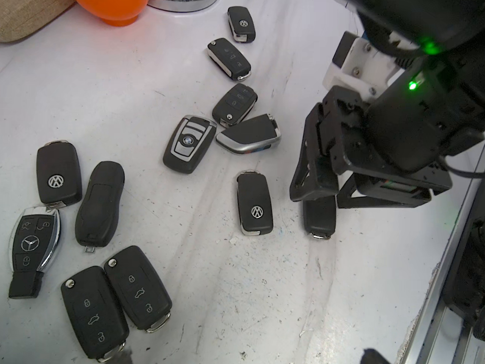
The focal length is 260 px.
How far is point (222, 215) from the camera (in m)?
0.262
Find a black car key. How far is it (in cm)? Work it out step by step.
Location: (134, 280)
Edges: (119, 252), (160, 327)
Size in the image = √((160 - 119)² + (327 - 252)²) = 85 px
Real size ≈ 6.8 cm
Distance from the camera = focal length · real size / size in the image = 260 · 6.8 / 85 = 20.8 cm
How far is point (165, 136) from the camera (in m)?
0.288
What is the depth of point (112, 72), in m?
0.313
